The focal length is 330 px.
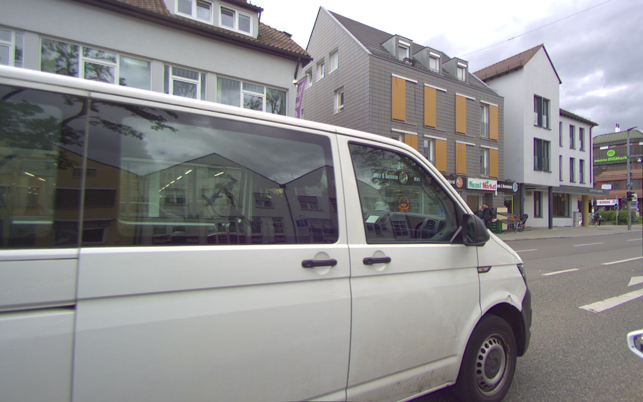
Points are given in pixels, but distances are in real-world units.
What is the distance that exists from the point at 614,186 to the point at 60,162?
78.3 m

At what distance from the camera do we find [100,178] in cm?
127

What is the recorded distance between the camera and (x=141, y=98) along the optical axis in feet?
4.68

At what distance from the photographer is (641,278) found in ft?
22.1

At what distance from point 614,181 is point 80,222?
77.9m

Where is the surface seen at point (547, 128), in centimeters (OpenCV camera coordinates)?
(1767, -568, 2604)

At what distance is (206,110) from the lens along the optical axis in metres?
1.57

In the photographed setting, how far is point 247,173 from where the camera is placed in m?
1.62

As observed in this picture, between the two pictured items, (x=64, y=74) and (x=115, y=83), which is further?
(x=115, y=83)

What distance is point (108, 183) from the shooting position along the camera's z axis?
1271 millimetres

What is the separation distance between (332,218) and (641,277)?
8391mm

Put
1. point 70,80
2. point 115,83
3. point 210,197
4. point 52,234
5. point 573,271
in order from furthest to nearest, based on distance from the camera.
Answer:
point 573,271
point 52,234
point 210,197
point 115,83
point 70,80

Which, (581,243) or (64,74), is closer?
(64,74)

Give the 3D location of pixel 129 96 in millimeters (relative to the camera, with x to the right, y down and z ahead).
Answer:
(-832, -436, 1408)

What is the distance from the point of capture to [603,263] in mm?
8405

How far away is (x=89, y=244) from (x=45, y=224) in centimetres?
31

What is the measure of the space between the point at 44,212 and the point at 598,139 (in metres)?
85.3

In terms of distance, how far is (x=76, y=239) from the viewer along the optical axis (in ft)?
8.43

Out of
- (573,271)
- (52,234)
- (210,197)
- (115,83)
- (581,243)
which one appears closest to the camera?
(115,83)

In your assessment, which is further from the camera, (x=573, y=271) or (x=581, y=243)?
(x=581, y=243)

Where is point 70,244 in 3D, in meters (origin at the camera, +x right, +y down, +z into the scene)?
(-1.95, 0.31, 2.53)

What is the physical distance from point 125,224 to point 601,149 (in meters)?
84.0

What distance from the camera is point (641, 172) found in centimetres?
5568
